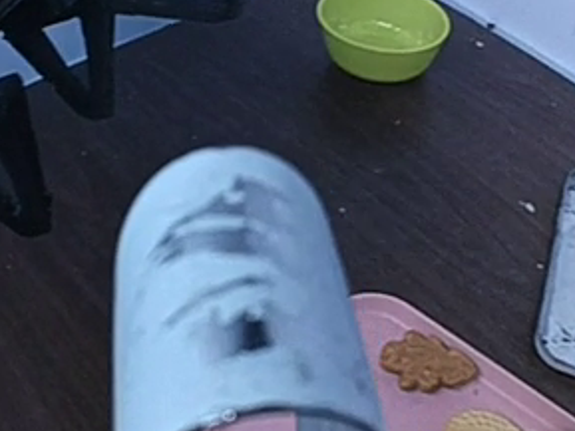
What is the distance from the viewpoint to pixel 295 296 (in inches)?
2.65

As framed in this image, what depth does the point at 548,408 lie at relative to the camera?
36.0 cm

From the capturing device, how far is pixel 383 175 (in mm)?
496

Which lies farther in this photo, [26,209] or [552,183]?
[552,183]

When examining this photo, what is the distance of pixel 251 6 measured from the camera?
0.650m

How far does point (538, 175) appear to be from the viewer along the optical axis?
0.506m

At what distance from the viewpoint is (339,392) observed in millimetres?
62

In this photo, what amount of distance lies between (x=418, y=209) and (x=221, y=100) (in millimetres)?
186

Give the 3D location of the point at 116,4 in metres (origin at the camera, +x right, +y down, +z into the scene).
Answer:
(-0.062, -0.078, 0.234)

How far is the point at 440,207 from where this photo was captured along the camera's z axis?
47.8cm

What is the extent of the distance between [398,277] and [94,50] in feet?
0.782

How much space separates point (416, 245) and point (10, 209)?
27.9 cm

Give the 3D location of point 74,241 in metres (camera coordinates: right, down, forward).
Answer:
(-0.144, 0.018, 0.441)

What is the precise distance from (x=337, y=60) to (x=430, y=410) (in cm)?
31.1

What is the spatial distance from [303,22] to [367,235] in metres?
0.269

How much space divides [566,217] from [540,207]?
0.070ft

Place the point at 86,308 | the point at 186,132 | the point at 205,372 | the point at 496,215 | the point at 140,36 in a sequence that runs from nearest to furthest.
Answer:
the point at 205,372 → the point at 86,308 → the point at 496,215 → the point at 186,132 → the point at 140,36

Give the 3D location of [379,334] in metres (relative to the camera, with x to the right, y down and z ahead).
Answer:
(0.055, 0.071, 0.398)

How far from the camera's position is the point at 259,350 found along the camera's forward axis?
6.2cm

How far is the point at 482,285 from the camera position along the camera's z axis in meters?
0.432

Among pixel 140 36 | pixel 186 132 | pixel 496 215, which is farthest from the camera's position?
pixel 140 36

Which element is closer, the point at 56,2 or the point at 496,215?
the point at 56,2

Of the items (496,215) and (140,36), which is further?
(140,36)
